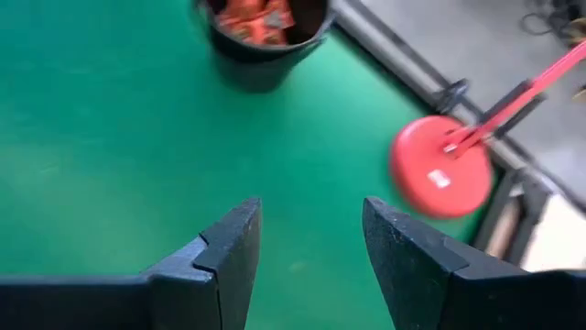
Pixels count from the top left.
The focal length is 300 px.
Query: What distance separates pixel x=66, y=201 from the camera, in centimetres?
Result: 30.6 centimeters
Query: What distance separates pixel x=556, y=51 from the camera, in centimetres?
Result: 203.8 centimeters
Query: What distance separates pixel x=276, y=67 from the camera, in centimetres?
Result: 31.9 centimeters
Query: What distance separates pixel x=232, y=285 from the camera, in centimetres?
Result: 6.9 centimeters
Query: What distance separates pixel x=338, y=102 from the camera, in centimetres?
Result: 42.9 centimeters
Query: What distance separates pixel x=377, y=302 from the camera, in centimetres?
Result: 35.6 centimeters
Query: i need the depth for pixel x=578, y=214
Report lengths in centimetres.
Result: 46.9 centimeters
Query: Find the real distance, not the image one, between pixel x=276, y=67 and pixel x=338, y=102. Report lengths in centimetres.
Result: 13.9 centimeters
